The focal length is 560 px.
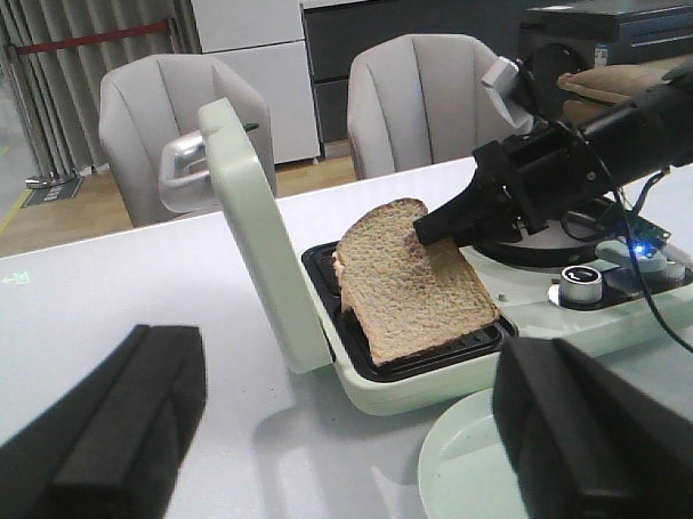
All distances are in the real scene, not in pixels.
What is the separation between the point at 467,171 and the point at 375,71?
554 millimetres

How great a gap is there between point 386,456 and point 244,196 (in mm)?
233

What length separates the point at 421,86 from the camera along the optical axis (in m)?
1.435

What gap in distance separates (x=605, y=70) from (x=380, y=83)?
2.745 feet

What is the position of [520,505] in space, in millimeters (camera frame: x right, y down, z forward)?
(114, 162, 376)

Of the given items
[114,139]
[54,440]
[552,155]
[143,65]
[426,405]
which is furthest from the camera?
[143,65]

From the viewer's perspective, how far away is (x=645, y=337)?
0.472m

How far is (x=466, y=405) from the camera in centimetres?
43.7

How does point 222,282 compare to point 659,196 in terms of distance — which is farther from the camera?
point 659,196

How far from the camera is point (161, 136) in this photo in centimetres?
163.7

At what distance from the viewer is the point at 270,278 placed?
34.4 centimetres

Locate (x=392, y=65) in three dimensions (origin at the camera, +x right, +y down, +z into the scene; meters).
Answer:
(0.115, -0.491, 1.401)

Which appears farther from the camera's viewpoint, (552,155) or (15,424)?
(15,424)

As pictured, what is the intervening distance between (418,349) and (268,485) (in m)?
0.149

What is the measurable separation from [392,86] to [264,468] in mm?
1147

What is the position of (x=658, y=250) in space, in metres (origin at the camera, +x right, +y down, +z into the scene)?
(0.246, -0.007, 0.444)

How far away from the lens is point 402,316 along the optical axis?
444 mm

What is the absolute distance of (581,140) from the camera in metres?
0.383

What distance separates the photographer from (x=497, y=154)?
1.313 ft

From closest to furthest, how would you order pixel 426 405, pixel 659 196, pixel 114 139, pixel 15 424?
pixel 426 405
pixel 15 424
pixel 659 196
pixel 114 139

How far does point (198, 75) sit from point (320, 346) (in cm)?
147.1

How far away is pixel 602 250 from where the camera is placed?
0.487 m

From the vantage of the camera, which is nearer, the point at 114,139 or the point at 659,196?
the point at 659,196
